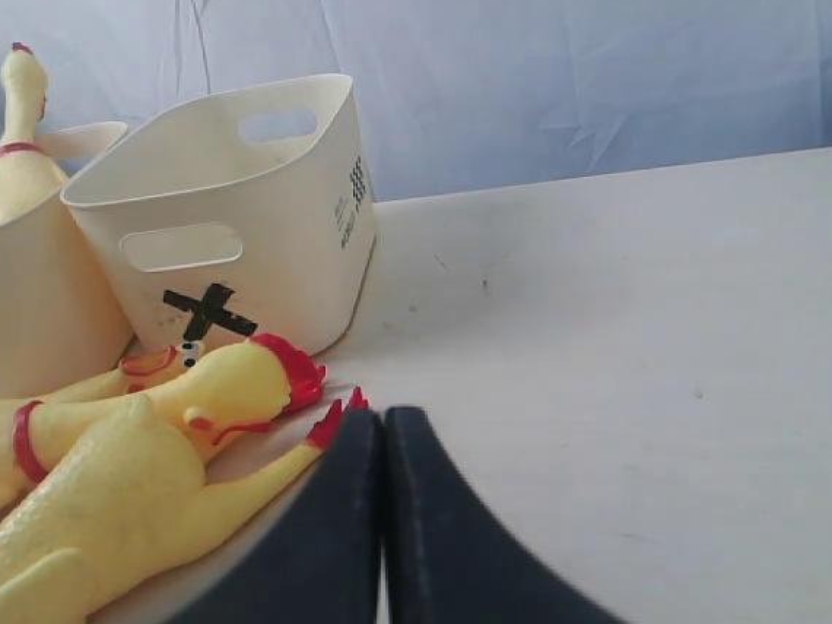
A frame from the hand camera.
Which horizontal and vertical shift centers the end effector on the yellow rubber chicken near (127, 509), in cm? 11.8 cm left, 15.4 cm down
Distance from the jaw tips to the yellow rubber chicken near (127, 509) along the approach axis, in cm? 18.1 cm
